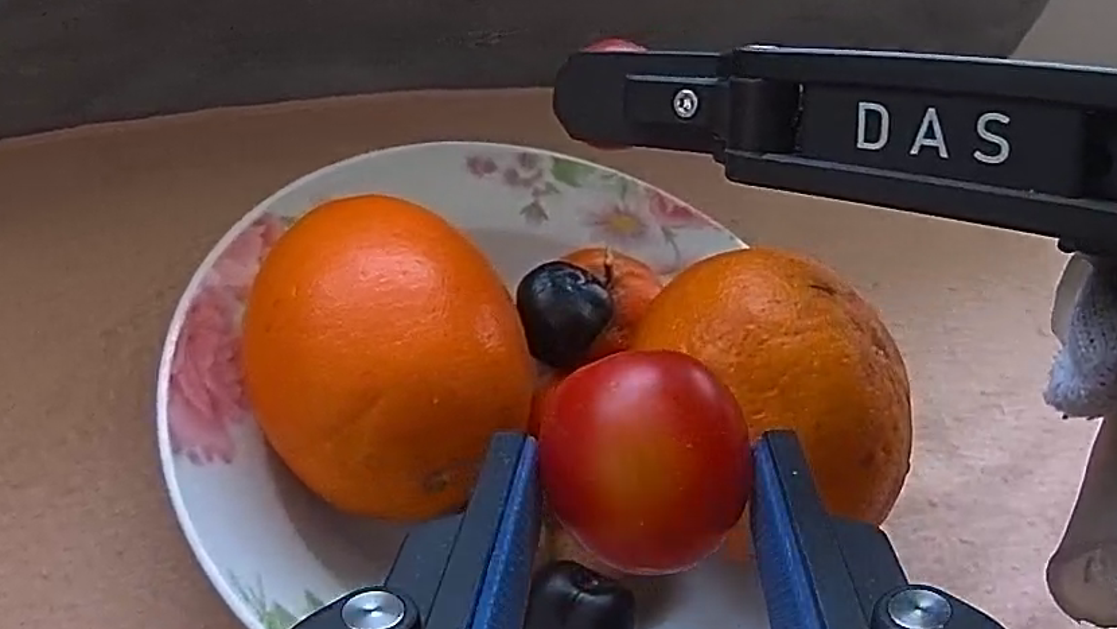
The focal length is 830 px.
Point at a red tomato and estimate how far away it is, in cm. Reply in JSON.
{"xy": [643, 477], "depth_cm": 10.7}
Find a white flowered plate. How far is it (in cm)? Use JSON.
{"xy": [199, 423], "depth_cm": 16.0}
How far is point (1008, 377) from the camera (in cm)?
29.4
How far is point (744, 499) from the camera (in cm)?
11.5
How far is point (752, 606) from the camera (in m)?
0.176
